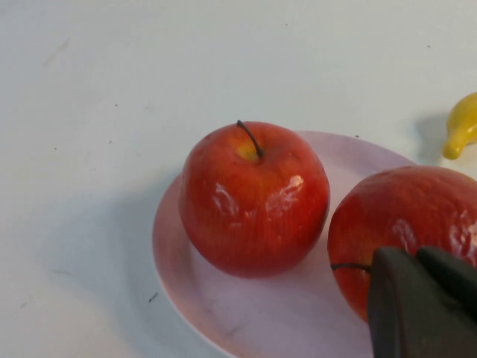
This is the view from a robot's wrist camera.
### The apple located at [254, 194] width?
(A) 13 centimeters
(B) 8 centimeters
(B) 8 centimeters

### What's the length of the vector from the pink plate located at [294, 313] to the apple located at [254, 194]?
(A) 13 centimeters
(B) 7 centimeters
(B) 7 centimeters

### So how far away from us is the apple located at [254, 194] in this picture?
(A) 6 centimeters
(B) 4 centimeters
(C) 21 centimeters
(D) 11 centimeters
(C) 21 centimeters

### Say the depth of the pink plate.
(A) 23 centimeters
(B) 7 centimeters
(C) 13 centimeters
(A) 23 centimeters

